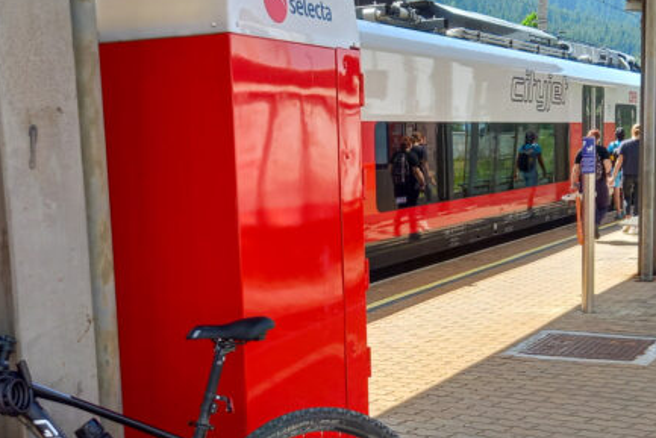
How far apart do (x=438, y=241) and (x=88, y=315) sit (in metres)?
9.68

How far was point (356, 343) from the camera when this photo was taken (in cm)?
413

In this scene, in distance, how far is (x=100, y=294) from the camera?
3392 millimetres

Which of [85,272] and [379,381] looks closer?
[85,272]

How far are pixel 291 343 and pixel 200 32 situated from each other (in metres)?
1.14

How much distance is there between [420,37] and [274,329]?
9443mm

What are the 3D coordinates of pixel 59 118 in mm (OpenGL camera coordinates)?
(-839, 310, -3215)

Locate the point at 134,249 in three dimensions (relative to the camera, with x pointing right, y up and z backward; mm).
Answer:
(-693, -111, -3626)

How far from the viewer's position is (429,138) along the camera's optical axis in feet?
41.2

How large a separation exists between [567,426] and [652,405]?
71cm

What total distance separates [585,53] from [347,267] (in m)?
17.1

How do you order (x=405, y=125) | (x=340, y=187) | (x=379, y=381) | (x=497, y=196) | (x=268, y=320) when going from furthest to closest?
(x=497, y=196), (x=405, y=125), (x=379, y=381), (x=340, y=187), (x=268, y=320)

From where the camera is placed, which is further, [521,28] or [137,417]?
[521,28]

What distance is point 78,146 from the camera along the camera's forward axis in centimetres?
328

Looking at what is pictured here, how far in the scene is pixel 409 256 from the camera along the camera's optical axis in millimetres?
12184

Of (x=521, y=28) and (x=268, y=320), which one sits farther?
(x=521, y=28)

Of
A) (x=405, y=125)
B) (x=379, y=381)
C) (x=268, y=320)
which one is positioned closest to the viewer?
(x=268, y=320)

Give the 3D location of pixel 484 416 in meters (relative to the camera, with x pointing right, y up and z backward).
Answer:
(0.93, -1.18, -5.91)

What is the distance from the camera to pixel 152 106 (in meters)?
3.52

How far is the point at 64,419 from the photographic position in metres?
3.13

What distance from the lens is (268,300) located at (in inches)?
140

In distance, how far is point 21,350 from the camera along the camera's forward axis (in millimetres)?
3083

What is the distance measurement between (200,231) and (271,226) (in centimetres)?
25
